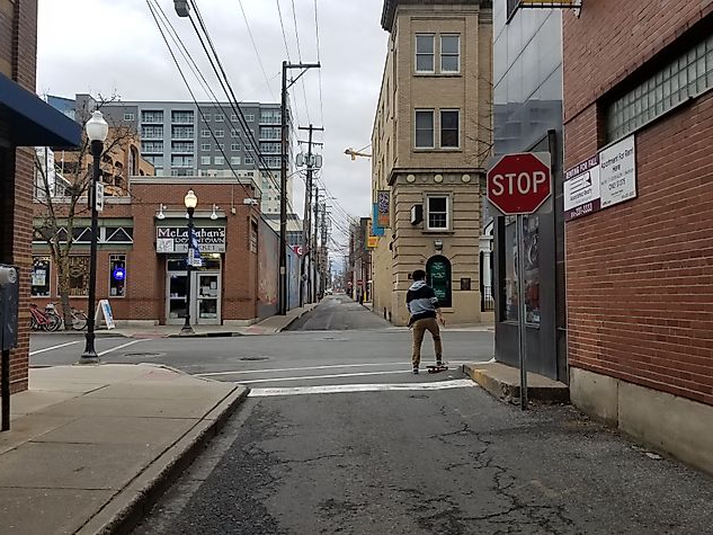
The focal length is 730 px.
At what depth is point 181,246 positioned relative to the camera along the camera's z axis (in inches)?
1083

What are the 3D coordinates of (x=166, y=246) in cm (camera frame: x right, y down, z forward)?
(-716, -80, 2744)

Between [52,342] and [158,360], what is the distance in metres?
6.79

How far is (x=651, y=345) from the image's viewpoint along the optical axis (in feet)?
22.7

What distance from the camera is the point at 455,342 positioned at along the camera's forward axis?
1973 cm

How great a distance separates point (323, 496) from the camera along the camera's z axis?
5.49m

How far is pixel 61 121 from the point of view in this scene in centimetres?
819

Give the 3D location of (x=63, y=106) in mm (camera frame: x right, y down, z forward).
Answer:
(-29647, -16305, 73670)

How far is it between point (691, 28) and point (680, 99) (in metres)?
0.65

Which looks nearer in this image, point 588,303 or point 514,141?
point 588,303

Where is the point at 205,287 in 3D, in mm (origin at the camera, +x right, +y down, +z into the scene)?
(-5889, 791, 28497)

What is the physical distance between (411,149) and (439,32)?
4946mm

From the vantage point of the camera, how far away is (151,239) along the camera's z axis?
1084 inches

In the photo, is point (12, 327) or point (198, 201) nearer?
point (12, 327)

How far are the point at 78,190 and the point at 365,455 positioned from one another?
2100 centimetres

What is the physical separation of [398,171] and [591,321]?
2203 cm

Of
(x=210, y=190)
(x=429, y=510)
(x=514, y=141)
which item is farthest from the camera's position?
(x=210, y=190)

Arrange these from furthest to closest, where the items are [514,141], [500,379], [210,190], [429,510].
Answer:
[210,190] > [514,141] > [500,379] > [429,510]

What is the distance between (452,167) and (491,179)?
21082mm

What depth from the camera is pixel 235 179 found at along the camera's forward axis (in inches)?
1101

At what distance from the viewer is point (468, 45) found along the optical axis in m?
29.8

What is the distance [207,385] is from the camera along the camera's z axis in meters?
10.8
